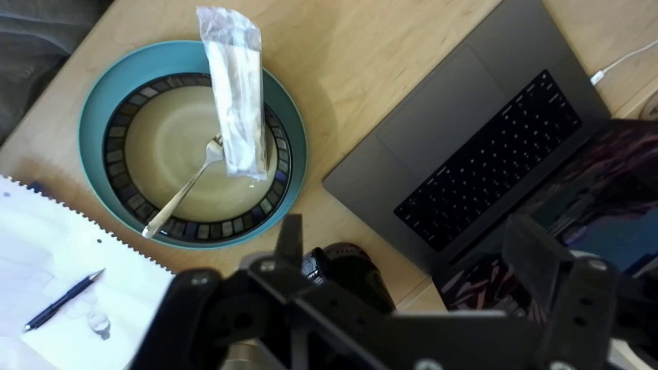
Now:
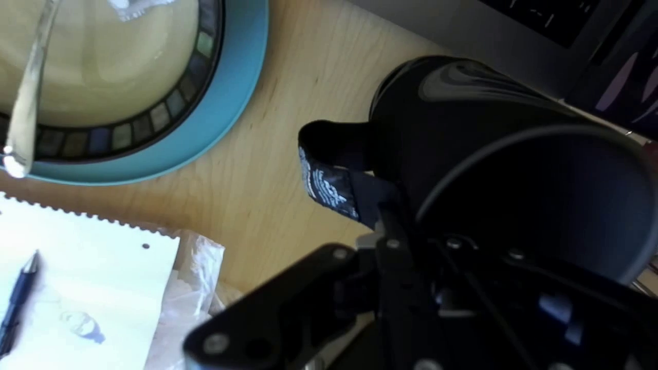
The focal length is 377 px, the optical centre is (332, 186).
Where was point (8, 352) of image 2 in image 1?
[37, 328]
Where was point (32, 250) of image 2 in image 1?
[102, 267]
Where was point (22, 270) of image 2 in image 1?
[88, 277]
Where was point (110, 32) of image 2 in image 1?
[217, 177]
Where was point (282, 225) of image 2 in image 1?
hidden
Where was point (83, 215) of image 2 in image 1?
[147, 258]
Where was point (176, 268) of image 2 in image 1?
hidden
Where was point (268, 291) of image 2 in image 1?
on the gripper
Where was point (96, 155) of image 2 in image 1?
[188, 238]
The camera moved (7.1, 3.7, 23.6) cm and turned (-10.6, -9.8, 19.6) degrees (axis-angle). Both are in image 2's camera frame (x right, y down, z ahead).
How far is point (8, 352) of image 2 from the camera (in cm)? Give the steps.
In image 1: (37, 328)
Lens distortion: small
Without the rotation = (37, 328) rotated by (10.6, 9.8, -19.6) degrees = (185, 310)
Shift in x = 185 - 8 = 177 px
Pixels from centre = 185 - 332 = -147 px
Depth = (focal length · move right - pixels from centre · move ahead) / shift = (377 · 7.1 - (-147) · 23.6) / 177 = (2676.7 - (-3469.2)) / 177 = 6145.9 / 177 = 34.7 cm
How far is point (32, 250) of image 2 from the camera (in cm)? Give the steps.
In image 1: (102, 267)
Lens distortion: small
Without the rotation = (102, 267) rotated by (10.6, 9.8, -19.6) degrees = (212, 248)
Shift in x = 212 - 32 = 180 px
Pixels from centre = 212 - 332 = -120 px
Depth = (focal length · move right - pixels from centre · move ahead) / shift = (377 · 7.1 - (-120) · 23.6) / 180 = (2676.7 - (-2832)) / 180 = 5508.7 / 180 = 30.6 cm
